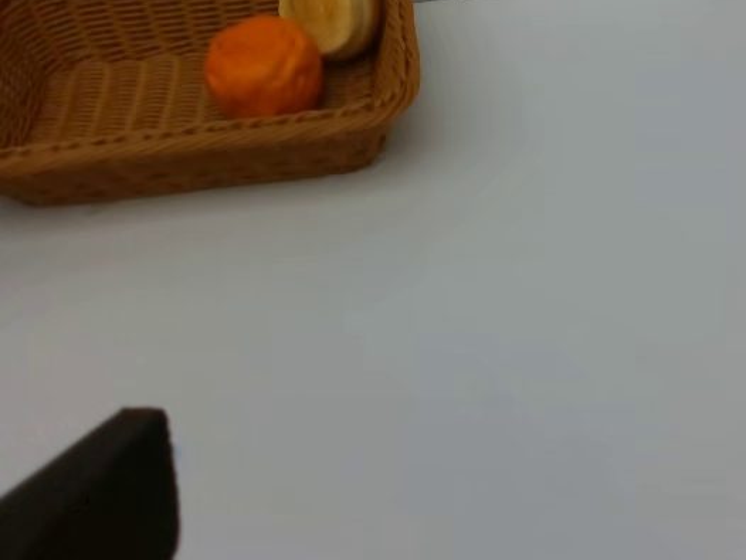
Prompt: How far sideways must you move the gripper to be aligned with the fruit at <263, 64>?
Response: Left by 11.9 centimetres.

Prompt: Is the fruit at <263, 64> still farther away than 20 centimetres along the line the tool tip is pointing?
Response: Yes.

